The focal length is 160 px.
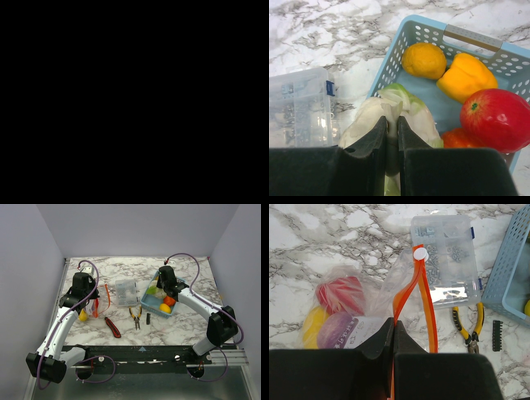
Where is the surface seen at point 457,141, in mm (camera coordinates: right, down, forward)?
(79, 58, 221)

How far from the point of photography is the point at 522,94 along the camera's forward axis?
0.756ft

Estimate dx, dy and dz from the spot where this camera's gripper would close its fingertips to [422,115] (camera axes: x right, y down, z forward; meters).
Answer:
(0.028, -0.003, 0.010)

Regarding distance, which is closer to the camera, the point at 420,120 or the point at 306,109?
the point at 420,120

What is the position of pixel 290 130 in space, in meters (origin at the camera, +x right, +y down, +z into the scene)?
(-0.230, 0.067, 0.332)

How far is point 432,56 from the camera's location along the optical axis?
229mm

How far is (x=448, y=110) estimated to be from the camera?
291mm

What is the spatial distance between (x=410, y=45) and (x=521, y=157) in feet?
0.891

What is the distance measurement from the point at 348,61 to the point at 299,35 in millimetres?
144

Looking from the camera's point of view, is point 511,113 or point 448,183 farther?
point 511,113

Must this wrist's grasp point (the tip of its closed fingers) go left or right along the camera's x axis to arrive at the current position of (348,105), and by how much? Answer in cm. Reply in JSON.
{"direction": "left", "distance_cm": 9.8}

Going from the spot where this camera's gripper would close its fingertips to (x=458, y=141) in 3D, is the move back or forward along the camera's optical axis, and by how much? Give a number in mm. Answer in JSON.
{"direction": "forward", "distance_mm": 71}

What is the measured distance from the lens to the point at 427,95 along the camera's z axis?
301 millimetres

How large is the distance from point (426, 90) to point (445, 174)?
0.909ft

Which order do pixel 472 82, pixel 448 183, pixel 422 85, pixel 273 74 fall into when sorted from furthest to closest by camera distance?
1. pixel 273 74
2. pixel 422 85
3. pixel 472 82
4. pixel 448 183

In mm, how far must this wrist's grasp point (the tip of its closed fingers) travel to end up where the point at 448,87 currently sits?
124

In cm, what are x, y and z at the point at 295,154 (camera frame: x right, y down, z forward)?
(-2.2, 1.2, 3.3)

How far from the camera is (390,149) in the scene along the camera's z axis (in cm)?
11.9

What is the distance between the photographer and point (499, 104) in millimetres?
171

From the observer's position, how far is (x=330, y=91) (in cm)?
29.4

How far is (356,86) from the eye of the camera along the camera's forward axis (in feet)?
1.073

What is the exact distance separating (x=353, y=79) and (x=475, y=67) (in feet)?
0.748

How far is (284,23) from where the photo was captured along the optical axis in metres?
0.375

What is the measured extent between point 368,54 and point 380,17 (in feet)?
0.275

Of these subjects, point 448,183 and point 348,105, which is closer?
point 448,183

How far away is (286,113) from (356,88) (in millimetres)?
164

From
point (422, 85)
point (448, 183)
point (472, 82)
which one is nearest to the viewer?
point (448, 183)
